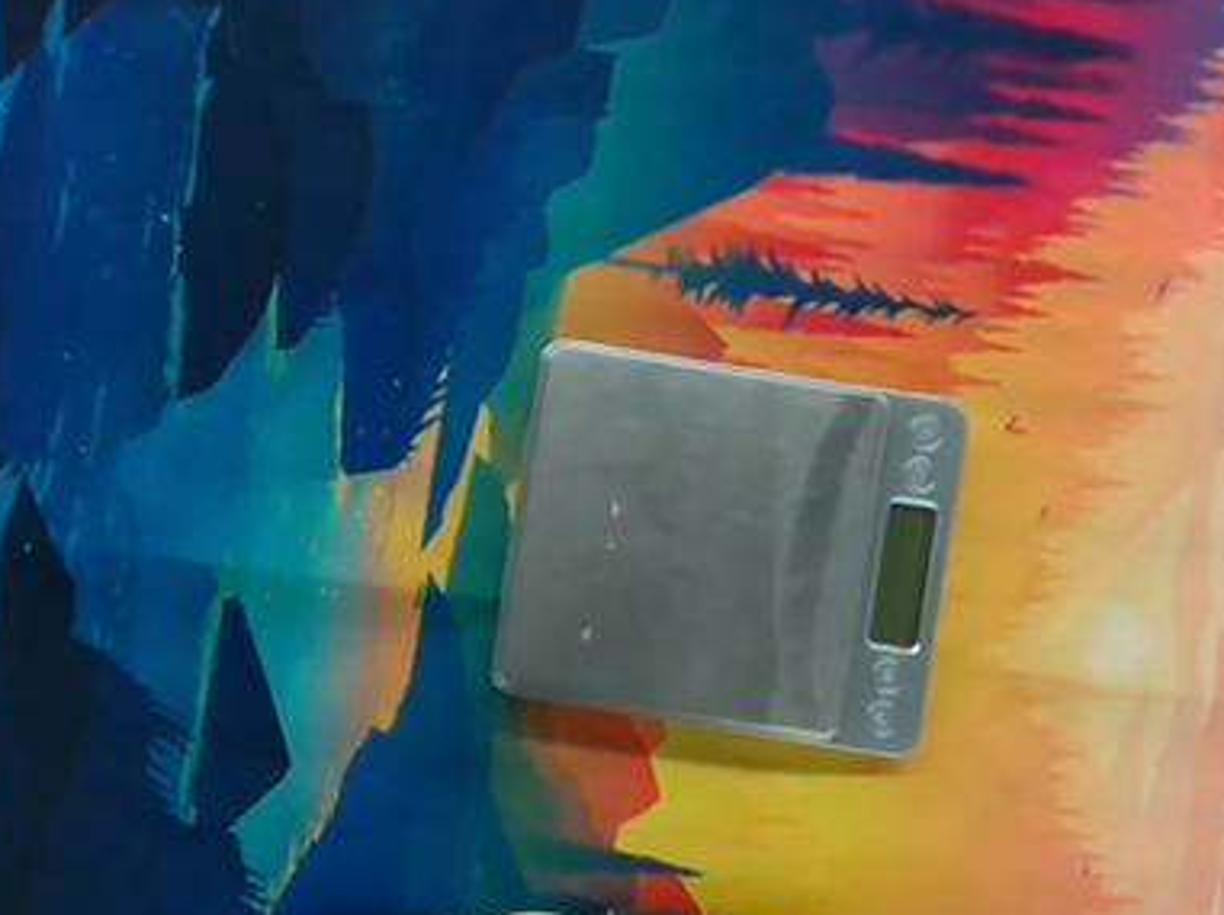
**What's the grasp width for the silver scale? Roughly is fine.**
11 centimeters

